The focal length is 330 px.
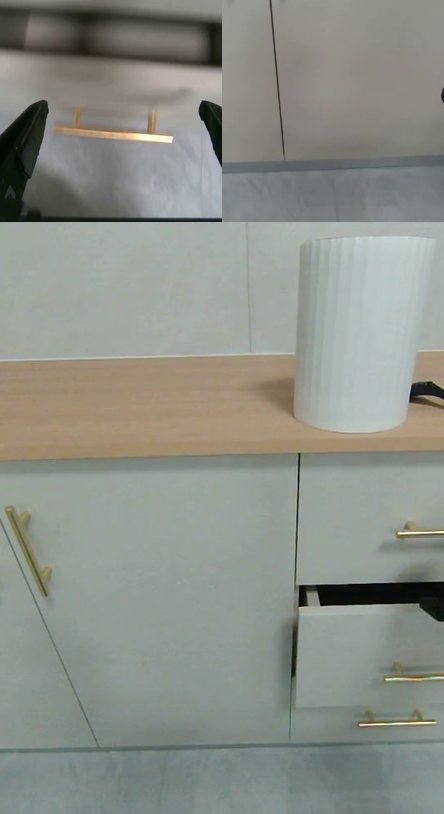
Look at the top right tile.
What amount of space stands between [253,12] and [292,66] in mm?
125

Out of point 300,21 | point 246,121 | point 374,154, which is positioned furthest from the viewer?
point 374,154

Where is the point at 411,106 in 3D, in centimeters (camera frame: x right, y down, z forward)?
(15.9, -1.0, 69.6)

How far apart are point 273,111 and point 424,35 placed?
0.321 metres

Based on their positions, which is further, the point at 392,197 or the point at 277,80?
the point at 392,197

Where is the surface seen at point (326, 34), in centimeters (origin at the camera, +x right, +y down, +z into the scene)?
(-1.3, -13.1, 55.4)

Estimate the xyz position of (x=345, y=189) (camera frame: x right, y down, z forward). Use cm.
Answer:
(2.8, 20.1, 85.1)

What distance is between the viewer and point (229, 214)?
781mm

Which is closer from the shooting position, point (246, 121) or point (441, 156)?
point (246, 121)

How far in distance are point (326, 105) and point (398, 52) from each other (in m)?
0.176

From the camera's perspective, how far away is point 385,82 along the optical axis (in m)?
0.643

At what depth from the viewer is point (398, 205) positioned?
83.0 cm

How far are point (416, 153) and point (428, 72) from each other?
245 mm

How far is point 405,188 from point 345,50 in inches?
17.59

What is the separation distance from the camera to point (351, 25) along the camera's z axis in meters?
0.548

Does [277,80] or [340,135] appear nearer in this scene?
[277,80]

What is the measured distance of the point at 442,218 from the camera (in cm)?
81.6

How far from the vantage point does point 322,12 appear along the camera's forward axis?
1.724ft

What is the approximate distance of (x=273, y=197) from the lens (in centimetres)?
82.0

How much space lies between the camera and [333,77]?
0.620 m

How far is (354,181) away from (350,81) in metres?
0.338

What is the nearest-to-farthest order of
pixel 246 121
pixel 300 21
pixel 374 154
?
pixel 300 21, pixel 246 121, pixel 374 154

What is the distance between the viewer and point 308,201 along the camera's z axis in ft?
2.688
